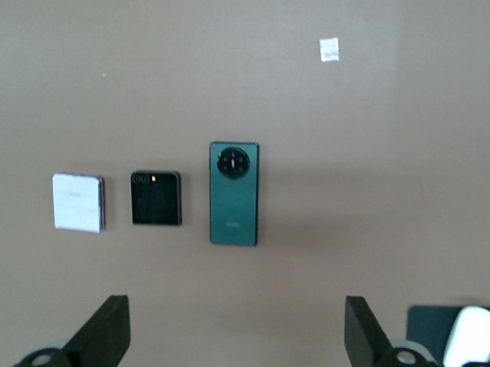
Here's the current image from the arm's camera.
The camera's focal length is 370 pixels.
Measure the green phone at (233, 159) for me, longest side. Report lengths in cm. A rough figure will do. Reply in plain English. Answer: The true length of the green phone at (233, 159), not its pixel size, is 15 cm.
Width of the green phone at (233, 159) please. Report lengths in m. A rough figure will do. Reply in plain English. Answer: The real width of the green phone at (233, 159) is roughly 0.07 m.
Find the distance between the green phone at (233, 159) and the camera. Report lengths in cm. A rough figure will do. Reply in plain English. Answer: From the viewpoint of this photo, the green phone at (233, 159) is 53 cm away.
